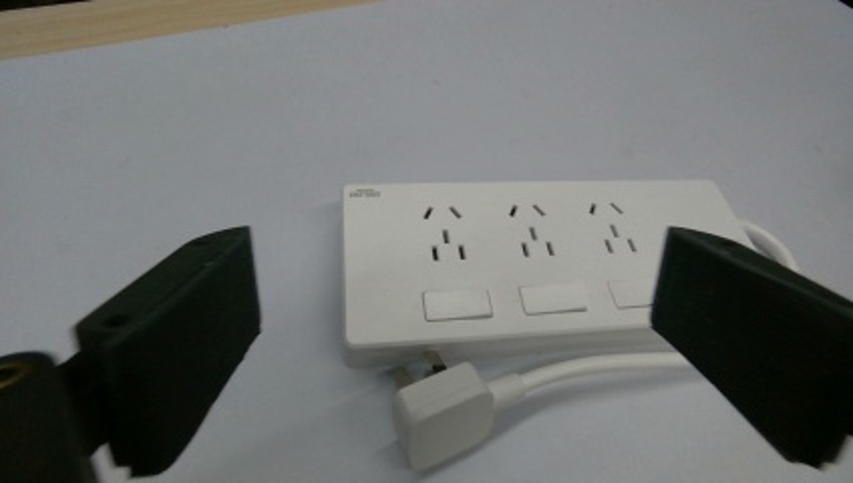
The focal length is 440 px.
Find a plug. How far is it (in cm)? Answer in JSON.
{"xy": [443, 405], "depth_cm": 15.6}
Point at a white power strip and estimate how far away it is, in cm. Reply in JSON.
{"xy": [507, 266], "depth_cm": 20.4}
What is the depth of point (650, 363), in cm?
19.6
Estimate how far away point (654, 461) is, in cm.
18.7
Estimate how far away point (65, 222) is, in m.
0.219
